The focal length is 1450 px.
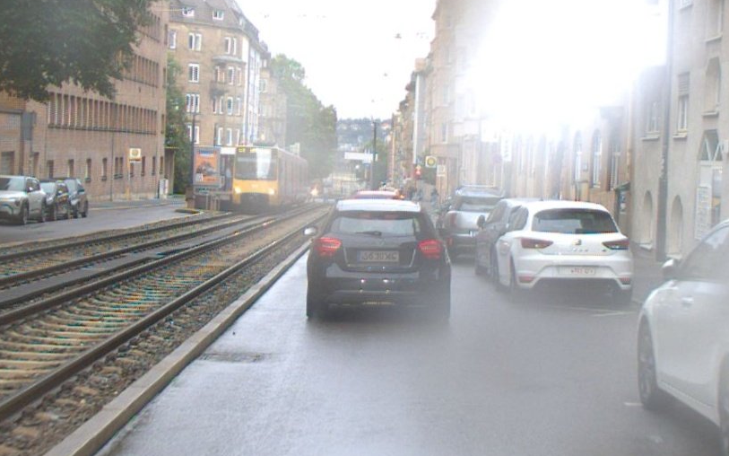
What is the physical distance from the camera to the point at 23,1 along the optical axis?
38330 mm

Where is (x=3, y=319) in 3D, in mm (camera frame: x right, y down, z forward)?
(-3868, 923, 15644)

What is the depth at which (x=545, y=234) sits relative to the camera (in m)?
20.6

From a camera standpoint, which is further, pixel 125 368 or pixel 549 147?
pixel 549 147

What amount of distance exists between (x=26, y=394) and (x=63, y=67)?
30345 mm

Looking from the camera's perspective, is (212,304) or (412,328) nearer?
(412,328)

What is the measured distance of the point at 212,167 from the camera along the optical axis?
78.7 meters

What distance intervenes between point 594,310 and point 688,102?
12828 mm

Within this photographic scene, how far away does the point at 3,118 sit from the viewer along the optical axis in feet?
212

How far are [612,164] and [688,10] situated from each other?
33.9 feet

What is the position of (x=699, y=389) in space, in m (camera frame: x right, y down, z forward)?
(2.15, 0.98, 9.26)

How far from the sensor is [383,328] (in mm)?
16649

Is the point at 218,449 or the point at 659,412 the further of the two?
the point at 659,412

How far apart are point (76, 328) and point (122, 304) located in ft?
10.2

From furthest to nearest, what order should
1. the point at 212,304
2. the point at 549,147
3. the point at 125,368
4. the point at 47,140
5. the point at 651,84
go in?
the point at 47,140
the point at 549,147
the point at 651,84
the point at 212,304
the point at 125,368

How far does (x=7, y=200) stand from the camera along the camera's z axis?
48283 mm

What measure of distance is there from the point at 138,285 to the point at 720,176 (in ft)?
40.0

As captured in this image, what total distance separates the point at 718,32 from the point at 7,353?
757 inches

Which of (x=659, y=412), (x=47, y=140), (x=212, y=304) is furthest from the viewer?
(x=47, y=140)

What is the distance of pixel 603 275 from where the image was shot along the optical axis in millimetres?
20424

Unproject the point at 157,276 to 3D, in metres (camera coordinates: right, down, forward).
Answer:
(-3.57, 0.79, 25.09)

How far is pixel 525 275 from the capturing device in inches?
812

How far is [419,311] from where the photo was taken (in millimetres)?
16881
